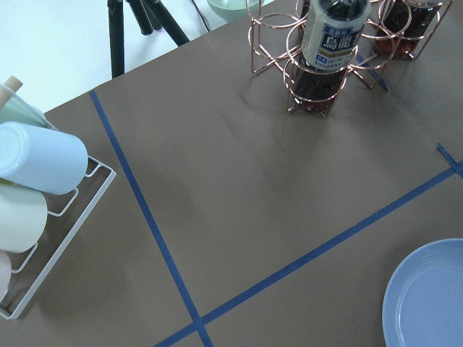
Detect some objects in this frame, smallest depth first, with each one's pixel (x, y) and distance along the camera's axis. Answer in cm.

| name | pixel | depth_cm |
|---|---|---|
| dark glass bottle | [333, 29] | 34.9 |
| cream cup | [23, 210] | 35.8 |
| blue plate | [422, 305] | 40.0 |
| dark glass bottle | [422, 12] | 45.3 |
| white wire cup rack | [67, 212] | 46.9 |
| copper wire bottle rack | [377, 45] | 52.6 |

